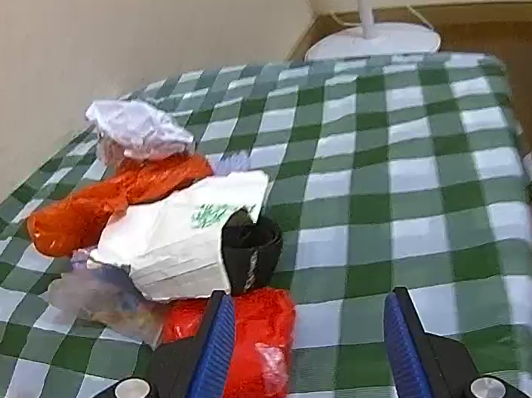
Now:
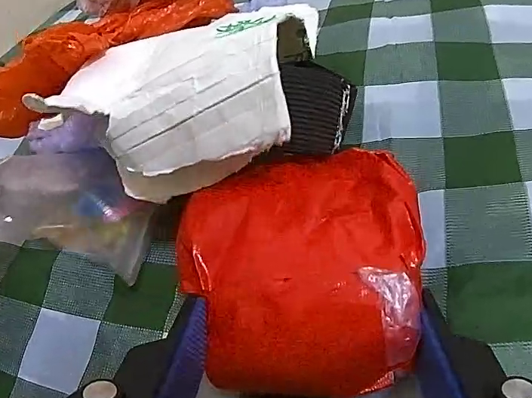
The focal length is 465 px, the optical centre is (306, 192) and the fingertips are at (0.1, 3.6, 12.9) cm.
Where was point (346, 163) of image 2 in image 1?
[260, 296]
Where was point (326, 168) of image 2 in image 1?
[249, 297]
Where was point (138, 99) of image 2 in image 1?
[147, 259]
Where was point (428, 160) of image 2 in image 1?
[335, 280]
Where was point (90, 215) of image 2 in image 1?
[129, 308]
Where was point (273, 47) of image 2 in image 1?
[220, 245]
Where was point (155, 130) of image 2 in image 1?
[157, 278]
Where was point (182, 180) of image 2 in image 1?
[175, 298]
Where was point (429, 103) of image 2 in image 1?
[341, 241]
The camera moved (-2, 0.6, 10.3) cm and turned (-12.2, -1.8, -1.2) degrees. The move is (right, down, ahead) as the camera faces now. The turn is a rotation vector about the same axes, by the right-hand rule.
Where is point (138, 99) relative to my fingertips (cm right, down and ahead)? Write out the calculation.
In image 1: (147, 259)
Lens distortion: too large to triangulate
Depth by eye: about 12.3 cm
Right of the camera: about -4.7 cm
Down from the camera: about -2.6 cm
Offset = (right, down, depth) - fingertips = (-4.7, -2.6, 12.3) - (0.1, 3.6, 12.9) = (-4.8, -6.2, -0.6) cm
Between the fingers? no
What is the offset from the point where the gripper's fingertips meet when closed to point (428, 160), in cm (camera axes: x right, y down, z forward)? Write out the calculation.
In image 1: (335, 280)
Lens distortion: small
Corrected for the turn = (335, 280) rotated by (12.2, 1.8, 1.2) degrees = (348, 181)
Shift in x = 348 - 428 = -80 px
Pixels from centre = 348 - 306 = 42 px
Depth = (focal length * move right - pixels from centre * move ahead) / shift = (465 * (-2) - 42 * 10.3) / (-80) = (-930 - 432.6) / (-80) = -1362.6 / (-80) = 17.0 cm
Right of the camera = (x - centre x) * depth / focal length = (428 - 306) * 17.0 / 465 = 4.5 cm
Down from the camera = (y - centre y) * depth / focal length = (160 - 192) * 17.0 / 465 = -1.2 cm
Offset = (right, down, depth) - fingertips = (4.5, -1.2, 17.0) - (0.1, 3.6, 12.9) = (4.4, -4.8, 4.1) cm
Between the fingers? no
